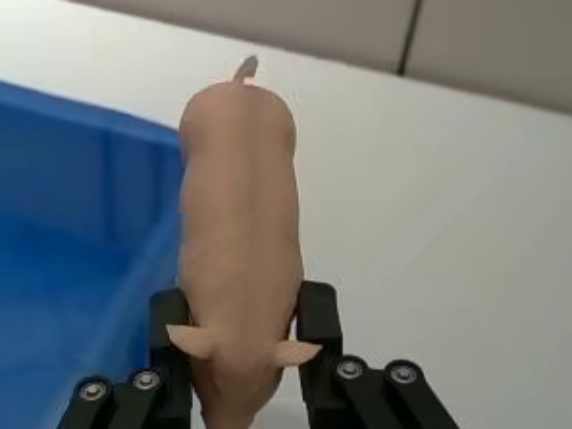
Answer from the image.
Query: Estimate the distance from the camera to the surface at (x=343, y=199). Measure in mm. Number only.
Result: 407
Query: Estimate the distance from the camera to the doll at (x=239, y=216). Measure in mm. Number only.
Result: 167
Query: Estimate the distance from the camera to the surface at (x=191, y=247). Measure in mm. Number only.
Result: 168
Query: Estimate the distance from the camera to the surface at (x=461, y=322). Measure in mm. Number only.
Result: 357
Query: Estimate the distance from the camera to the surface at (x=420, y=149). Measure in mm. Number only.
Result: 449
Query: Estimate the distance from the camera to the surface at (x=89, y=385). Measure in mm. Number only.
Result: 147
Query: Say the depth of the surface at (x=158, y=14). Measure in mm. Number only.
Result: 527
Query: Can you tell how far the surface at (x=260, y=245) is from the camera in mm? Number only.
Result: 167
